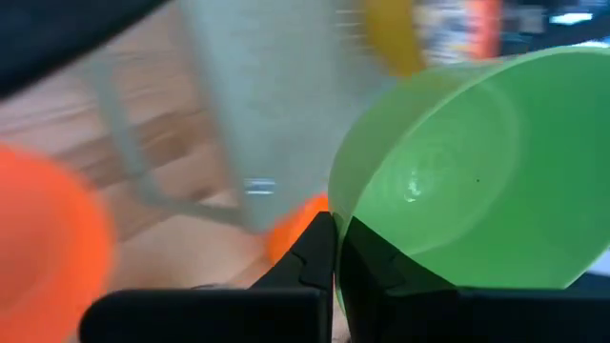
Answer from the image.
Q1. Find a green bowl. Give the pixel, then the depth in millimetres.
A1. (477, 171), 140 millimetres

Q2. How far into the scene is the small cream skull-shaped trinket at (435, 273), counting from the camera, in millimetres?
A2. No small cream skull-shaped trinket in view, so I can't say.

